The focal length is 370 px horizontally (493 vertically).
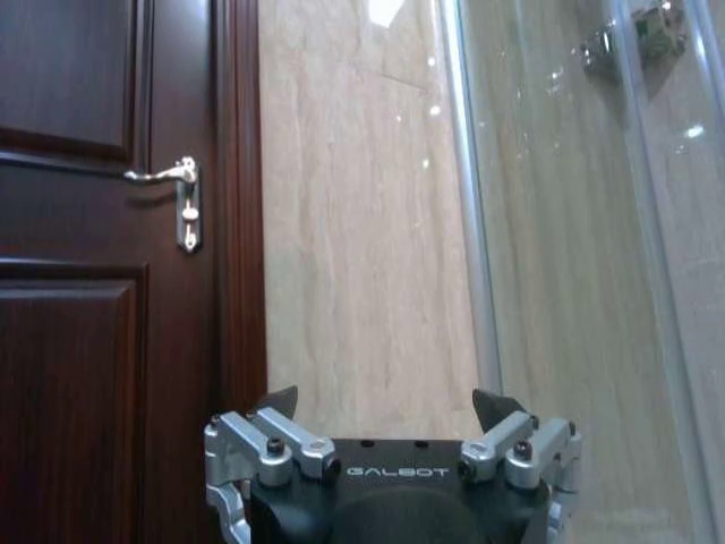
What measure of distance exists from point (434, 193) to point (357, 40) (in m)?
0.32

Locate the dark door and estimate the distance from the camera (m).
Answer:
(108, 282), 0.632 m

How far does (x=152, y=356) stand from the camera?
0.64 metres

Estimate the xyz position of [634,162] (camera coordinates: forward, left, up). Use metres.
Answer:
(0.595, -0.437, 0.136)

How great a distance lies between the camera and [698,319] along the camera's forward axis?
525 mm

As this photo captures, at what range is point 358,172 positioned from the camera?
0.78 metres

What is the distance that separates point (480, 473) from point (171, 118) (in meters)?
0.79

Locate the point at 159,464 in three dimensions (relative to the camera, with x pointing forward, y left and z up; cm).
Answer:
(62.0, 35.1, -24.0)

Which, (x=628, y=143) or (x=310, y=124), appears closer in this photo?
(x=628, y=143)

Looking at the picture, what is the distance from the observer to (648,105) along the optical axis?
58.5cm

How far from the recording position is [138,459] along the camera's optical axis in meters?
0.61

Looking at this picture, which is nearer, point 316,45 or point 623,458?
point 623,458

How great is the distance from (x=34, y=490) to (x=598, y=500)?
2.949 feet

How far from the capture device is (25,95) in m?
0.63

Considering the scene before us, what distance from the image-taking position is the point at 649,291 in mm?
572

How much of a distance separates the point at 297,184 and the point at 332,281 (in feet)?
0.51

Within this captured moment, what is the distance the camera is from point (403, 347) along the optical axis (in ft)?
2.47
